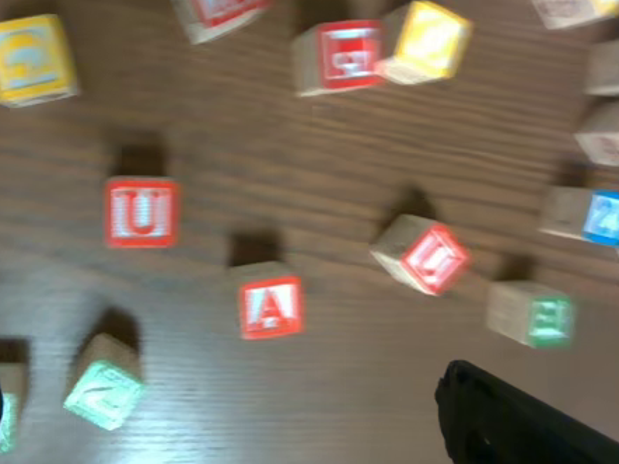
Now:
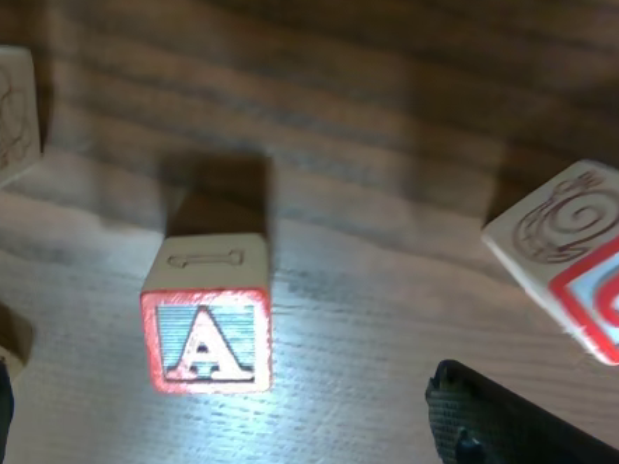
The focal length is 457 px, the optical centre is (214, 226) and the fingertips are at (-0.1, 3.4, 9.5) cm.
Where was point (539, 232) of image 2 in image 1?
[393, 243]
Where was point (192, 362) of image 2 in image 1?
[262, 319]
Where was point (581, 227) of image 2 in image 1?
[406, 238]
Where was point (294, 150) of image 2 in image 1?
[290, 218]
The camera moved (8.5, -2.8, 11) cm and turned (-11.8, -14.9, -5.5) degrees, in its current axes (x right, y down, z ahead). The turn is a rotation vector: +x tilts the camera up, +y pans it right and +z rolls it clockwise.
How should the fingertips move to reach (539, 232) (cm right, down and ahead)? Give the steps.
In image 1: (393, 243)
Lens distortion: small
Without the rotation = (393, 243) rotated by (11.8, 14.9, 5.5) degrees = (555, 169)
Disparity in y = 169 − 232 = -63 px
Pixels from centre = 169 − 226 = -57 px
Depth = (focal length × move down − pixels from centre × move ahead) / disparity = (457 × (-2.8) − (-57) × 11) / (-63) = (-1279.6 − (-627)) / (-63) = -652.6 / (-63) = 10.4 cm
Right of the camera = (x − centre x) × depth / focal length = (539 − 214) × 10.4 / 457 = 7.4 cm
Down from the camera = (y − centre y) × depth / focal length = (232 − 226) × 10.4 / 457 = 0.1 cm
From the fingertips = (right, down, depth) − fingertips = (7.4, 0.1, 10.4) − (-0.1, 3.4, 9.5) = (7.5, -3.3, 0.9) cm
Between the fingers? no
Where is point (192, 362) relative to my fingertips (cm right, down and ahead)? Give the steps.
In image 1: (262, 319)
Lens distortion: small
Without the rotation = (262, 319) rotated by (11.8, 14.9, 5.5) degrees = (381, 236)
Disparity in x = 381 − 192 = 189 px
Pixels from centre = 381 − 214 = 167 px
Depth = (focal length × move right − pixels from centre × move ahead) / disparity = (457 × 8.5 − 167 × 11) / 189 = (3884.5 − 1837) / 189 = 2047.5 / 189 = 10.8 cm
Right of the camera = (x − centre x) × depth / focal length = (192 − 214) × 10.8 / 457 = -0.5 cm
Down from the camera = (y − centre y) × depth / focal length = (362 − 226) × 10.8 / 457 = 3.2 cm
From the fingertips = (right, down, depth) − fingertips = (-0.5, 3.2, 10.8) − (-0.1, 3.4, 9.5) = (-0.4, -0.2, 1.3) cm
Between the fingers? maybe
